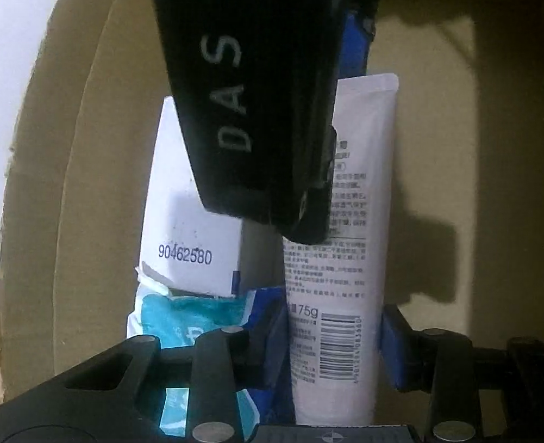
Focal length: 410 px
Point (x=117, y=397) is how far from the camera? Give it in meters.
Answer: 0.073m
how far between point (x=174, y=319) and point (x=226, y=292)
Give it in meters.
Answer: 0.024m
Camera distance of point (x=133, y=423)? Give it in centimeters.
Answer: 6.5cm
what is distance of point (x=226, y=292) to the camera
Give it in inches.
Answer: 6.2in
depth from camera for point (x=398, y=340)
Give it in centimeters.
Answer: 10.8cm
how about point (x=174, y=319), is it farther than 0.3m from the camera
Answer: No
